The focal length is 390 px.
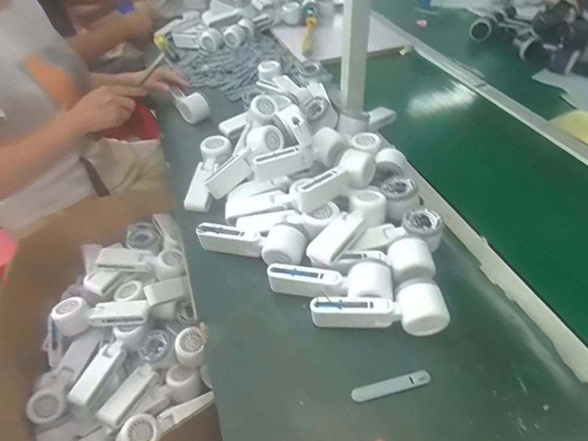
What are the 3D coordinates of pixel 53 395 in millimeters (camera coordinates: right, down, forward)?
(-409, 297, 660)

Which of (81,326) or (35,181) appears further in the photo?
(35,181)

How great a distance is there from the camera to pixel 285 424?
0.447m

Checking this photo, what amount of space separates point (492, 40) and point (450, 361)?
41.96 inches

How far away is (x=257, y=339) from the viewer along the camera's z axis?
529 millimetres

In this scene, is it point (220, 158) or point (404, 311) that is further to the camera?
point (220, 158)

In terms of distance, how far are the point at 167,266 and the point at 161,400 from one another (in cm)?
23.3

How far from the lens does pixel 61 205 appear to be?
35.28 inches

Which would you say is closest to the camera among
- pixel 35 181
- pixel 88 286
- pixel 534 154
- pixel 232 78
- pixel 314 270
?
pixel 314 270

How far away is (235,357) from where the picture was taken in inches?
20.59

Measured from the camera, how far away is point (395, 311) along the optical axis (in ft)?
1.590

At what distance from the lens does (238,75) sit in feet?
3.437

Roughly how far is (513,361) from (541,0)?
1413 mm

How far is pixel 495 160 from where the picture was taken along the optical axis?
0.688 m

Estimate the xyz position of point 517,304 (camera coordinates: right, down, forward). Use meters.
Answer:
(0.298, 0.112, 0.518)

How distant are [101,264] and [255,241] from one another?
14.06 inches

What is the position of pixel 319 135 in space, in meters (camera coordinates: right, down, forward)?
(0.044, -0.146, 0.665)

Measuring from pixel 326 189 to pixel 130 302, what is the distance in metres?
0.417

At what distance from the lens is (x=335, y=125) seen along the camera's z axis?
77.7 cm

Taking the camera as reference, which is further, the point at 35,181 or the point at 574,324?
the point at 35,181

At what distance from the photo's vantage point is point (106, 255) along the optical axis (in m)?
0.757

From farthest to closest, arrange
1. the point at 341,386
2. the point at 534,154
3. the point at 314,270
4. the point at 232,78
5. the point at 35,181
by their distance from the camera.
the point at 232,78
the point at 35,181
the point at 534,154
the point at 314,270
the point at 341,386

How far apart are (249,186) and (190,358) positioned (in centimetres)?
31.3
